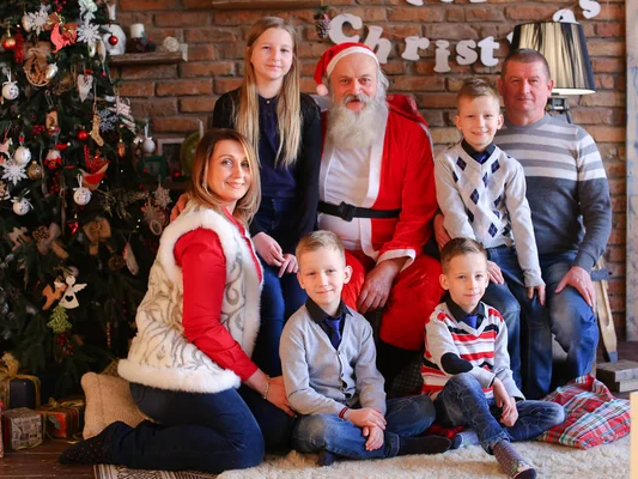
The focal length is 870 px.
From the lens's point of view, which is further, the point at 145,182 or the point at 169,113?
the point at 169,113

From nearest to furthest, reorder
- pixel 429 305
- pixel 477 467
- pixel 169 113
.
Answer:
pixel 477 467 → pixel 429 305 → pixel 169 113

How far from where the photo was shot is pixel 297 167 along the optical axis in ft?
11.4

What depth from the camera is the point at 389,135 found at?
3573 millimetres

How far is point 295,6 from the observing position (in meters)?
4.42

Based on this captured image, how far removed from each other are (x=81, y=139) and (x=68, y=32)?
1.43 ft

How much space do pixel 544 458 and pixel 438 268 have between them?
0.87 m

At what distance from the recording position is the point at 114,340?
148 inches

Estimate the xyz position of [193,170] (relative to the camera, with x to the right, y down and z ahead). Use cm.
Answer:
(-43, -24, 301)

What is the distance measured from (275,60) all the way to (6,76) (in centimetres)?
114

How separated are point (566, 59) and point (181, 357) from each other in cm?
238

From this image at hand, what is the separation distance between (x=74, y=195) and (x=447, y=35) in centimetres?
211

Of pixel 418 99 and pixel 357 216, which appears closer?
pixel 357 216

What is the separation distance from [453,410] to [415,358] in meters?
0.45

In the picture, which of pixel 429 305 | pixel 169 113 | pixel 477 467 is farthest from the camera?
pixel 169 113

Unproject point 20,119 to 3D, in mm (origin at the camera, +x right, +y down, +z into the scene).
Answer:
(-1226, -495, 3583)

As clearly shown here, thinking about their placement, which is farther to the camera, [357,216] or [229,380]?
[357,216]

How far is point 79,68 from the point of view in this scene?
366 cm

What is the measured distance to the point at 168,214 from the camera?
3.75 metres

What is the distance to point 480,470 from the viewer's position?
2694 millimetres

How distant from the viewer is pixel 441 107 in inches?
178

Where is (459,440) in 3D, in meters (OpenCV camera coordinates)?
(0.47, 0.67, 2.88)

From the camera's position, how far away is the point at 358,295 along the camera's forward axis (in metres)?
3.33
